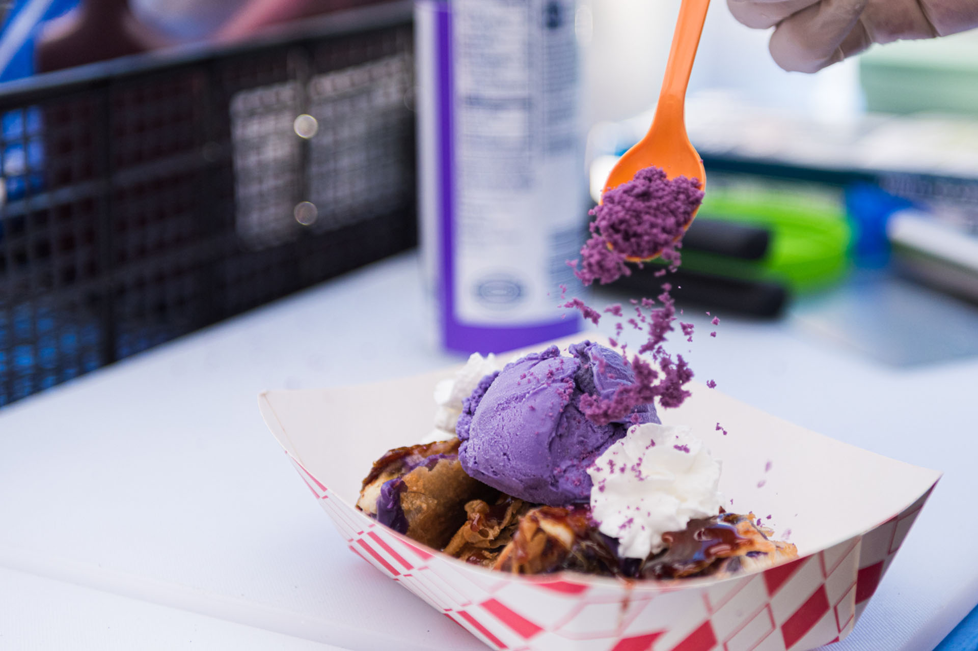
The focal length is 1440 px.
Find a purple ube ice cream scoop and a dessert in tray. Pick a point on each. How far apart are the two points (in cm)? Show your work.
Purple ube ice cream scoop: at (544, 423), depth ≈ 38.5 cm
Dessert in tray: at (564, 478), depth ≈ 38.2 cm
Difference across the image ≈ 1.5 cm
Depth difference = 38.5 - 38.2 = 0.3 cm
Distance = √(difference across the image² + depth difference²) = √(1.5² + 0.3²) = 1.5 cm
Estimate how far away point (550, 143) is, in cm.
55.6
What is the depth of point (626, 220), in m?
0.37
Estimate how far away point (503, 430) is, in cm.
39.0
